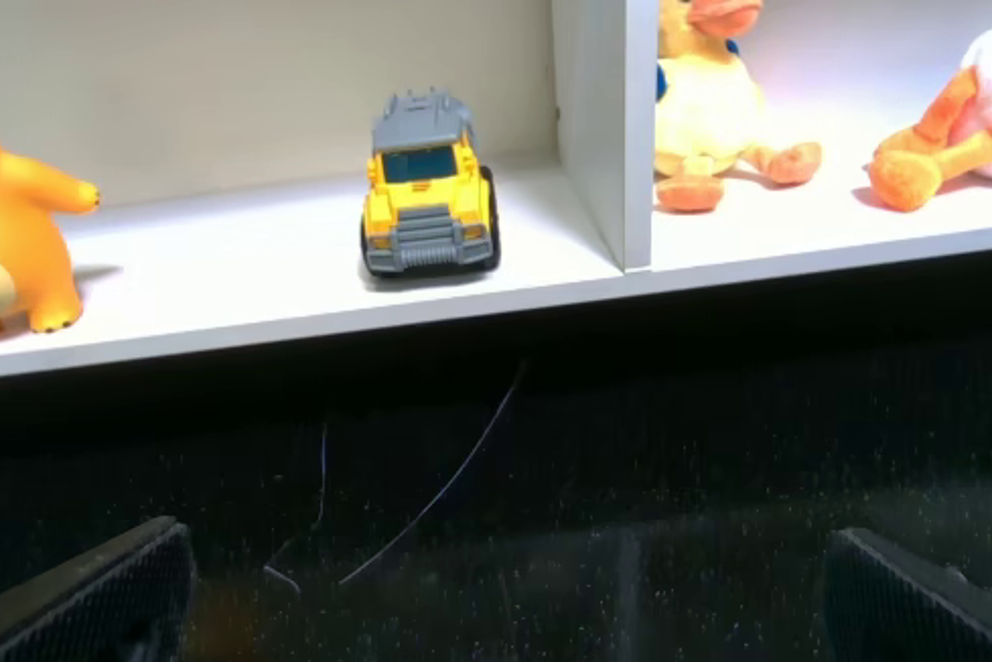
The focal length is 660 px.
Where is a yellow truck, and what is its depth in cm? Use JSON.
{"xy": [429, 230], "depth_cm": 28.4}
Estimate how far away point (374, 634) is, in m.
0.266
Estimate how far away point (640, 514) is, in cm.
30.6
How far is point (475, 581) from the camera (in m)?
0.284
